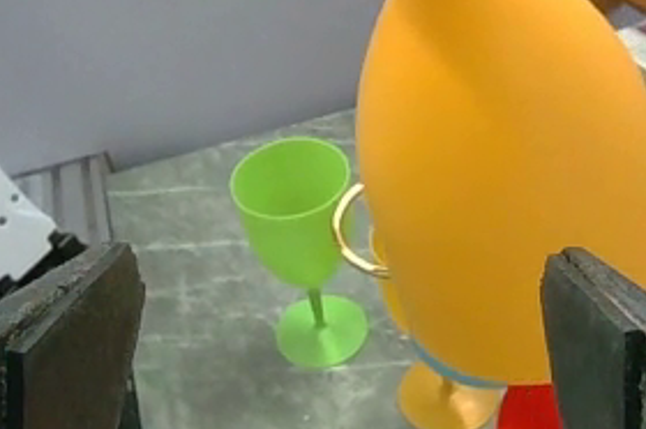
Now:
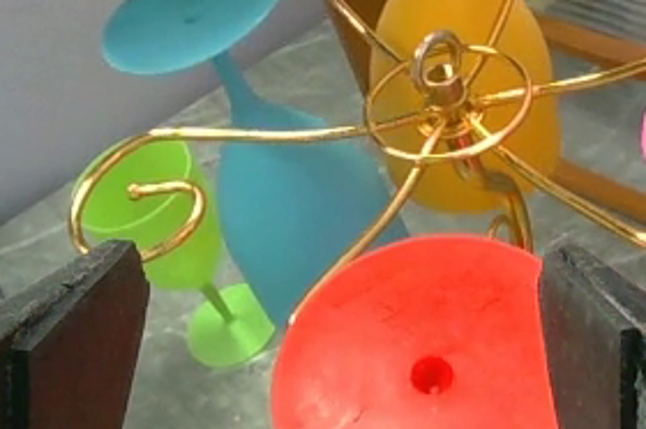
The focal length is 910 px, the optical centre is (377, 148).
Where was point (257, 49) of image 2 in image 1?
hidden
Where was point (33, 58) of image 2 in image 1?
[206, 31]
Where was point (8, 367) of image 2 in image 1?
on the gripper
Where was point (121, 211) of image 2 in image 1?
[267, 199]
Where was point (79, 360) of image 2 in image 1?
on the gripper
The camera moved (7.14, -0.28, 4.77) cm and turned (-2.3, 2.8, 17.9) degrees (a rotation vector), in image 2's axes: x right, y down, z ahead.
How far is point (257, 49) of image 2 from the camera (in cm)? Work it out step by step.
Same point in image 1: hidden, so can't triangulate
Depth by eye ≈ 92.9 cm
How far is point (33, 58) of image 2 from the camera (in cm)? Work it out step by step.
Same point in image 1: (206, 31)
Lens distortion: small
Corrected for the turn = (206, 31) rotated by (2.3, -2.8, -17.9) degrees = (125, 59)
Shift in x = 125 - 33 = 92 px
Pixels from centre = 125 - 377 = -252 px
Depth = (focal length · move right - pixels from centre · move ahead) / shift = (910 · 7.14 - (-252) · 4.77) / 92 = (6497.4 - (-1202.04)) / 92 = 7699.44 / 92 = 83.7 cm
